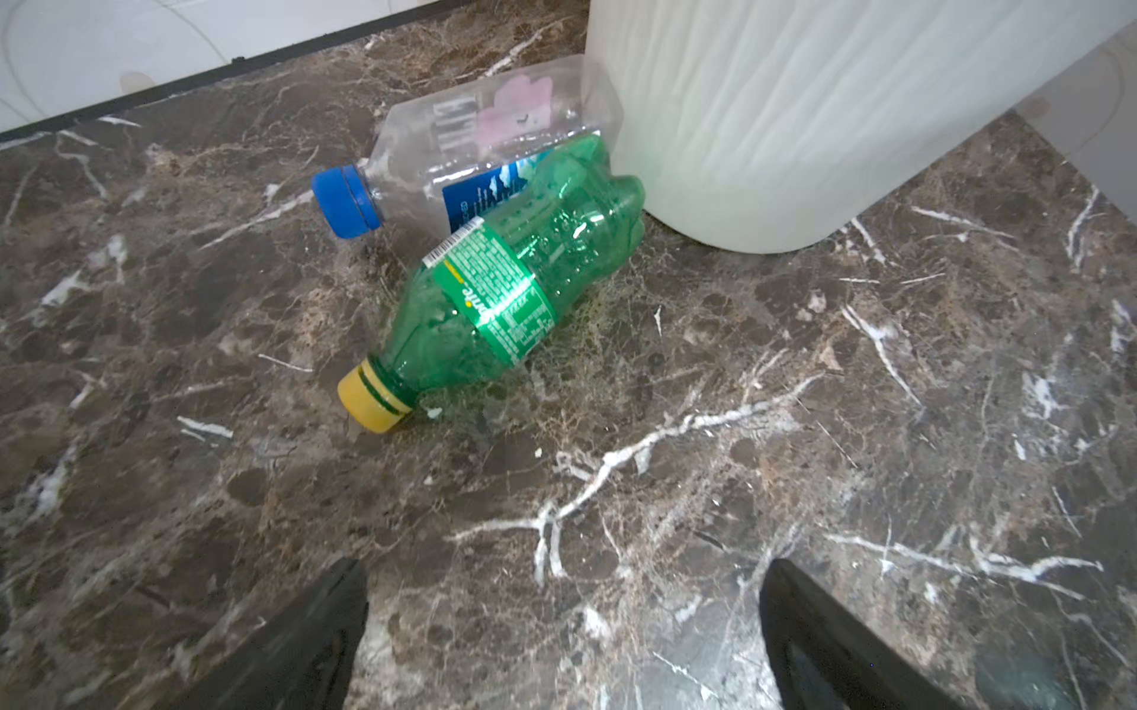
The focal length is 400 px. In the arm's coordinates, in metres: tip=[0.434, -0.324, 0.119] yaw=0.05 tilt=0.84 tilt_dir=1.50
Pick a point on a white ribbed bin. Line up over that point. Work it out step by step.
White ribbed bin: pixel (800, 123)
Spot straight below the gripper: (531, 552)
Gap right in the picture ≈ 0.105 m
Gap up in the picture ≈ 0.160 m
Picture right, in the arm's axes = (cos(yaw), sin(yaw)) = (cos(0.05), sin(0.05)) = (0.999, 0.050)
Picture up, in the arm's axes = (-sin(yaw), cos(yaw)) = (-0.050, 0.999)
Move = gap right × picture right + gap up × picture up = 0.105 × (0.999, 0.050) + 0.160 × (-0.050, 0.999) = (0.097, 0.165) m
New position = tip + move = (0.434, -0.324) + (0.097, 0.165) = (0.531, -0.159) m
Length of the move = √(0.097² + 0.165²) = 0.191 m
Already lined up (within 0.02 m)? 0.191 ≥ 0.02, so no
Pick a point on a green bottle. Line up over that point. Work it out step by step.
Green bottle: pixel (517, 289)
Spot straight below the gripper: (531, 552)
Gap right in the picture ≈ -0.012 m
Gap up in the picture ≈ 0.099 m
Picture right, in the arm's axes = (cos(yaw), sin(yaw)) = (cos(0.05), sin(0.05)) = (0.999, 0.050)
Picture up, in the arm's axes = (-sin(yaw), cos(yaw)) = (-0.050, 0.999)
Move = gap right × picture right + gap up × picture up = -0.012 × (0.999, 0.050) + 0.099 × (-0.050, 0.999) = (-0.017, 0.098) m
New position = tip + move = (0.434, -0.324) + (-0.017, 0.098) = (0.417, -0.226) m
Length of the move = √((-0.017)² + 0.098²) = 0.099 m
Already lined up (within 0.02 m)? 0.099 ≥ 0.02, so no
